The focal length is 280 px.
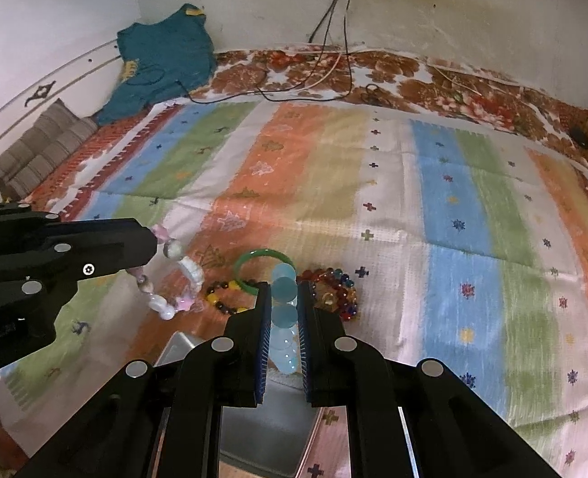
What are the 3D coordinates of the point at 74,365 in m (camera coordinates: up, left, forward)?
(-0.163, 0.272, 0.241)

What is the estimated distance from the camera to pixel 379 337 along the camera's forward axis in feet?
0.90

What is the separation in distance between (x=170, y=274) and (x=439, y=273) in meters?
0.34

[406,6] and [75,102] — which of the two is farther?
[75,102]

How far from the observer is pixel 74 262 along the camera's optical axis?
76mm

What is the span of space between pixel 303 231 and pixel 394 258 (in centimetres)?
12.6

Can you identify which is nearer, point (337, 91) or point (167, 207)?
point (167, 207)

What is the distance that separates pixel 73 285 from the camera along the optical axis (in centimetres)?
7.2

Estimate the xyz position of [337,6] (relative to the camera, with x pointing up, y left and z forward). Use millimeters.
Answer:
(782, -152, 693)

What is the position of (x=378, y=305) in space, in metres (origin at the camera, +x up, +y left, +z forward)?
(-0.076, -0.096, 0.300)

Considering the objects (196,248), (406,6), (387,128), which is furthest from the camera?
(406,6)

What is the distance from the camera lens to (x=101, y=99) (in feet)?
2.61

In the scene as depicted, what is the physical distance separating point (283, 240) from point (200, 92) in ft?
2.17

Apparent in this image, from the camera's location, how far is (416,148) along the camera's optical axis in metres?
0.50

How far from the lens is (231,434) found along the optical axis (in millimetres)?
214

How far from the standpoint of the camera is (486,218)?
1.219 feet

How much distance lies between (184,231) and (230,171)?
0.15 m

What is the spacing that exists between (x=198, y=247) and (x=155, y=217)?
108mm

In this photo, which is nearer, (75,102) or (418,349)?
(418,349)

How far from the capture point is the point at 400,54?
735 millimetres

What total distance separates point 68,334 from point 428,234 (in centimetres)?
51.8

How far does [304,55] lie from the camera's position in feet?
2.72

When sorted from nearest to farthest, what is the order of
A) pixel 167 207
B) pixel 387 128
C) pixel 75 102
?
1. pixel 167 207
2. pixel 387 128
3. pixel 75 102
